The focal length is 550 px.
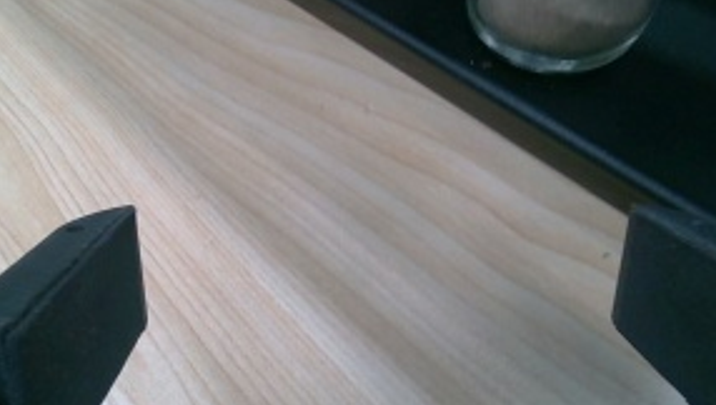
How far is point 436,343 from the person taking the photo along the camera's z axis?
0.493 ft

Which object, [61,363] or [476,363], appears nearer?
[61,363]

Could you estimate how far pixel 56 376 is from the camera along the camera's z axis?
64 mm

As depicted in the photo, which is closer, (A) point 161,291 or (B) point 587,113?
(A) point 161,291

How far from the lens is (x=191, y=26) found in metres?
0.22

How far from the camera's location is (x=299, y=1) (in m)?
0.23

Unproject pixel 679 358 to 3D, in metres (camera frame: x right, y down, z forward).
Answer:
(0.047, 0.023, 0.083)

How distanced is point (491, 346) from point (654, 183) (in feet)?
0.22

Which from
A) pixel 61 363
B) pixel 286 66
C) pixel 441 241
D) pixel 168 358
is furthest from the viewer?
pixel 286 66

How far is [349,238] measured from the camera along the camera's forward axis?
168mm

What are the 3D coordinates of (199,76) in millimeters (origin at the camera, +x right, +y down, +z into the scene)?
(-62, -49, 206)

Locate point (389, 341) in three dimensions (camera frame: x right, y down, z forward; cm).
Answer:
(0.8, 3.8, 15.0)

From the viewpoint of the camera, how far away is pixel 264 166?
183 millimetres

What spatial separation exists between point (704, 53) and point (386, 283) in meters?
0.14

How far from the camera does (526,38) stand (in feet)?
0.58

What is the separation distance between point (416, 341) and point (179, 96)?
125mm

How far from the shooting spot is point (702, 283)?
0.08 metres

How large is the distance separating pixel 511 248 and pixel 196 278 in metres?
0.10

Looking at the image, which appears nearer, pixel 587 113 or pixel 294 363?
pixel 294 363

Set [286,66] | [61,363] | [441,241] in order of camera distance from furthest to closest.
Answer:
1. [286,66]
2. [441,241]
3. [61,363]

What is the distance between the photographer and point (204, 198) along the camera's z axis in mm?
174

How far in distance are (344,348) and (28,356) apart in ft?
0.32

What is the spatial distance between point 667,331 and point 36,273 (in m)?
0.09
